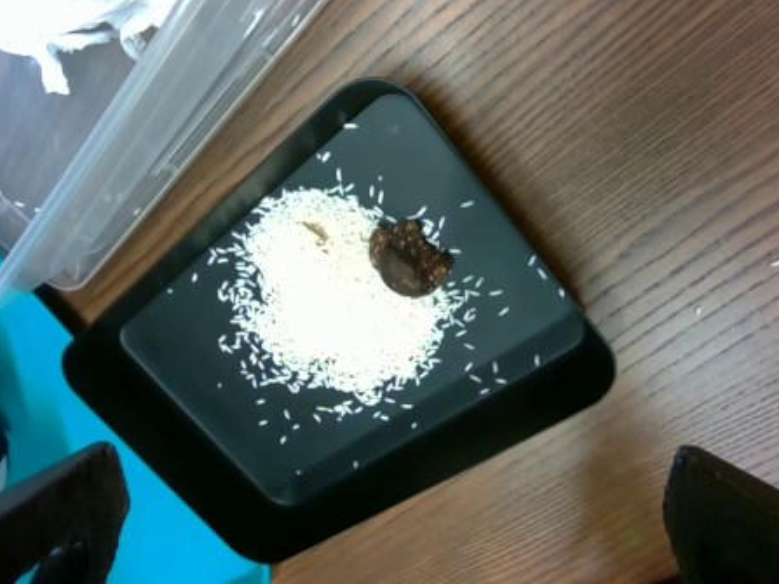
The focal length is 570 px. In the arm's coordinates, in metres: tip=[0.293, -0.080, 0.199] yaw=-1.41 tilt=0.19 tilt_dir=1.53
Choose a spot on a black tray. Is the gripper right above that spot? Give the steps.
Black tray: at (279, 495)
Where the gripper would land: (472, 184)
Gap right in the picture ≈ -0.119 m
Gap up in the picture ≈ -0.224 m
Picture right, in the arm's axes = (cos(yaw), sin(yaw)) = (cos(-1.41), sin(-1.41)) = (0.160, -0.987)
Picture up, in the arm's axes = (-sin(yaw), cos(yaw)) = (0.987, 0.160)
Move = gap right × picture right + gap up × picture up = -0.119 × (0.160, -0.987) + (-0.224) × (0.987, 0.160) = (-0.240, 0.082) m
Goal = tip + move = (0.293, -0.080) + (-0.240, 0.082) = (0.053, 0.002) m
Distance to move = √((-0.240)² + 0.082²) = 0.254 m
Lined up (within 0.02 m)? 0.254 ≥ 0.02, so no
